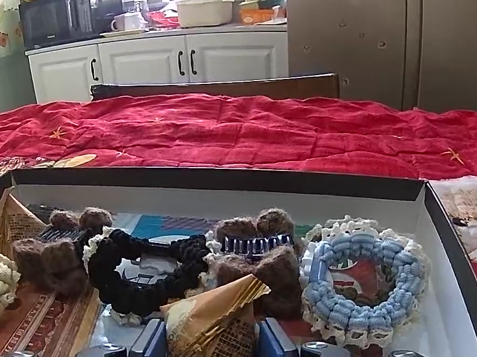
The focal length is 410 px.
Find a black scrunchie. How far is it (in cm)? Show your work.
Position in the image: (126, 296)
Endpoints: (87, 269), (198, 277)
Span in the image = sqrt((198 - 87)^2 + (277 - 269)^2) = 111 px
Physical span ≈ 5.7 cm
Depth = focal length * physical span / span in the image = 410 * 5.7 / 111 = 21.1 cm
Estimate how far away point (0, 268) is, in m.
0.200
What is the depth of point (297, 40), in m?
1.195
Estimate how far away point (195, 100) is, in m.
0.522
